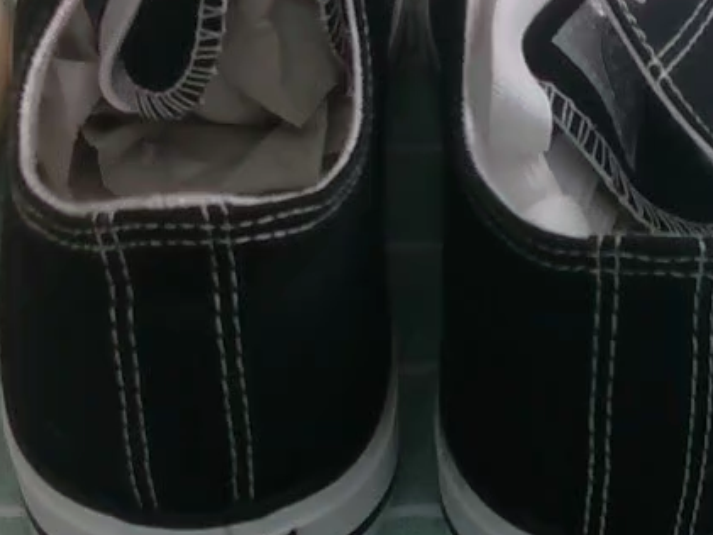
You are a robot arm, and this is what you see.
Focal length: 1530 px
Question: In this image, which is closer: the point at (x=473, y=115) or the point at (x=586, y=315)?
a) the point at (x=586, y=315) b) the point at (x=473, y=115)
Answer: a) the point at (x=586, y=315)

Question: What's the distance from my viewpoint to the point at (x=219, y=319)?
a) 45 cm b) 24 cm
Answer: b) 24 cm

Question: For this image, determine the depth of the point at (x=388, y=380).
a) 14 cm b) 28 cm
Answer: b) 28 cm

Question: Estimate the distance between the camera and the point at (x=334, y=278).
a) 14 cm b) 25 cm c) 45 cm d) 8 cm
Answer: b) 25 cm

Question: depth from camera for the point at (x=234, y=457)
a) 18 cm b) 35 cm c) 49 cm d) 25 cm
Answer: d) 25 cm

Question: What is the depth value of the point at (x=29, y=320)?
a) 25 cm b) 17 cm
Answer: a) 25 cm

